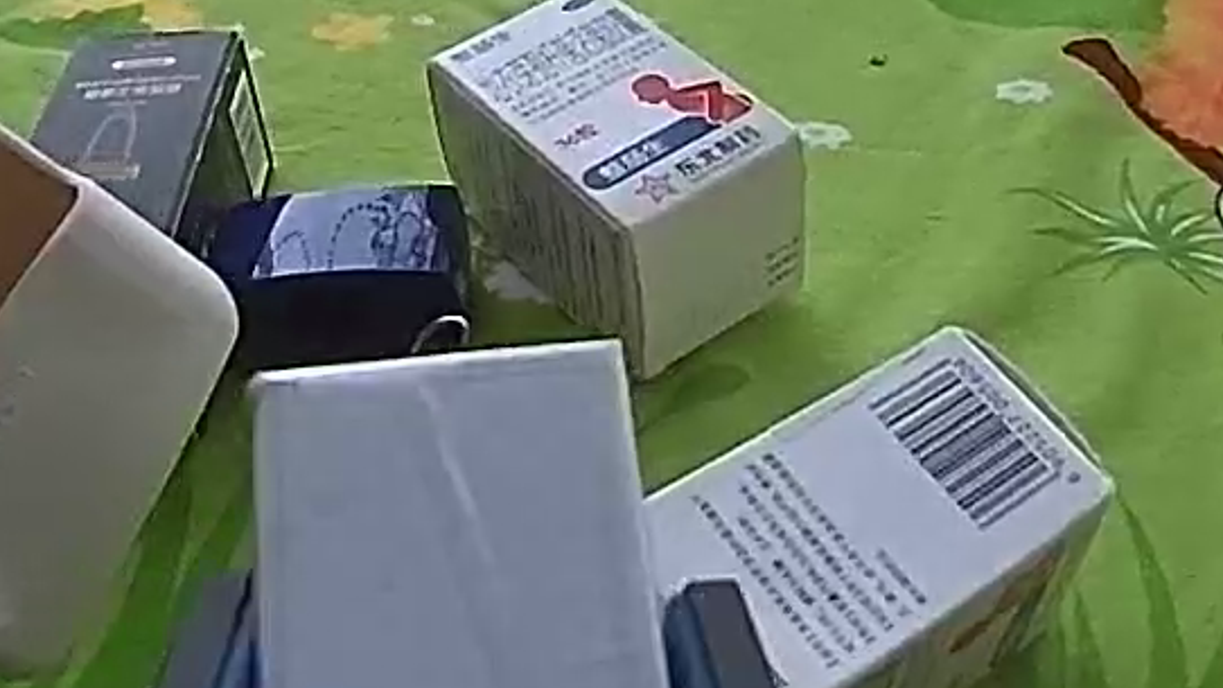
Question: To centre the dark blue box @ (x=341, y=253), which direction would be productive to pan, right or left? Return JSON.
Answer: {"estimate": "left"}

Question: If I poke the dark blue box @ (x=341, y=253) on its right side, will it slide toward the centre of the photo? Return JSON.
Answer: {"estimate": "no"}

